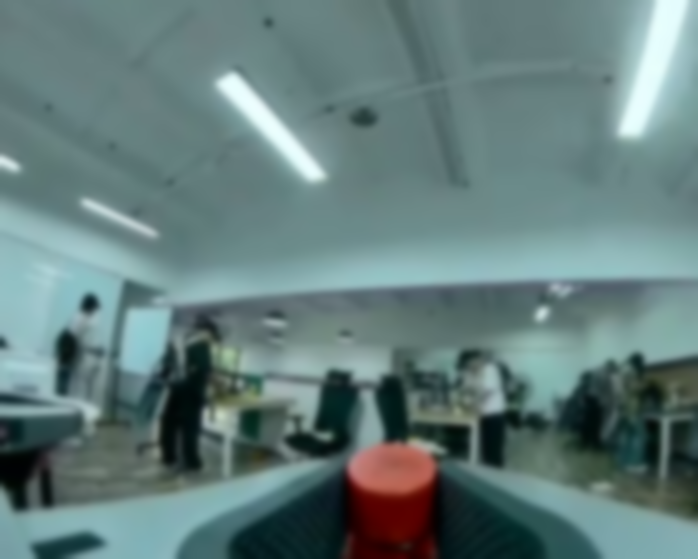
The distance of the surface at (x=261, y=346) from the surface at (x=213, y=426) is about 2.8m.
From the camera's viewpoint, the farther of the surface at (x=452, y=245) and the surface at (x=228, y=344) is the surface at (x=228, y=344).
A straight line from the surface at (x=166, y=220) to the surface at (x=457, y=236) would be 5.2m long.
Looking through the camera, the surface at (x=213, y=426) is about 4.2m away.
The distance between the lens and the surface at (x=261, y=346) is 6.8m.
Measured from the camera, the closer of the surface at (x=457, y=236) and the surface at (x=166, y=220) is the surface at (x=457, y=236).
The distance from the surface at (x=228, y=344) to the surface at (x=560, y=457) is 6.9m.
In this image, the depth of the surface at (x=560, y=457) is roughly 3.1m.
